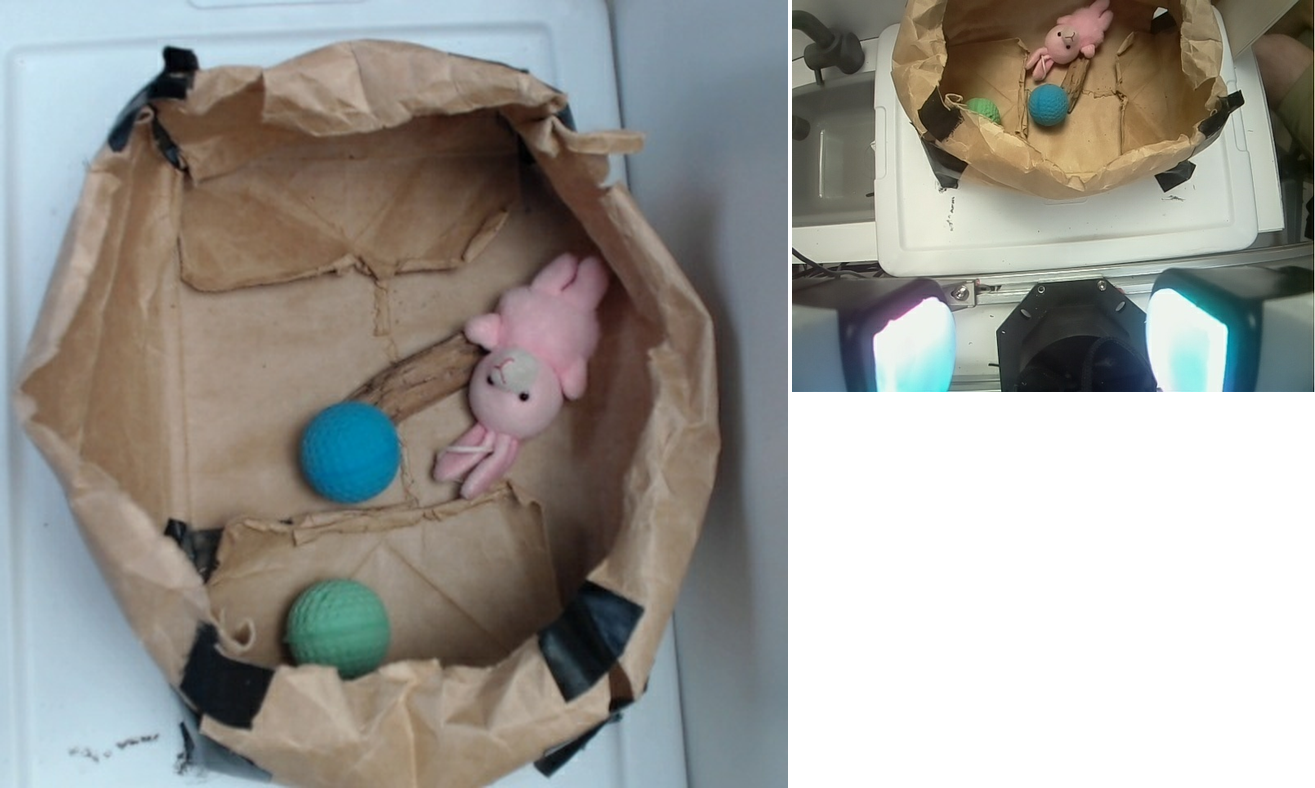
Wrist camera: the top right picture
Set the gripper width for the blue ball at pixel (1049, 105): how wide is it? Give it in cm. 3.9 cm
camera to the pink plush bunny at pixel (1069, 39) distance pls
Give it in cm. 25.2 cm
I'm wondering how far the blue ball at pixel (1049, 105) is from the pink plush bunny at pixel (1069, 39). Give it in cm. 6.9 cm
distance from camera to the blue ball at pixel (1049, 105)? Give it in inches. 9.9 in
